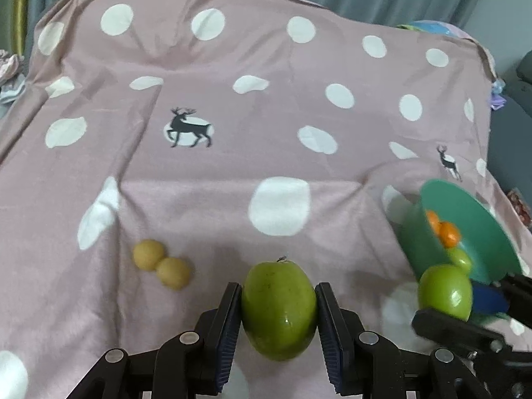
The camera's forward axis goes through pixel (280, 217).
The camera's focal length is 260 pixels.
Prompt: Where is the green apple located with respect to the camera? Answer as x, y, z in m, with axes x right, y down, z forward.
Response: [0.000, 0.033, 0.096]

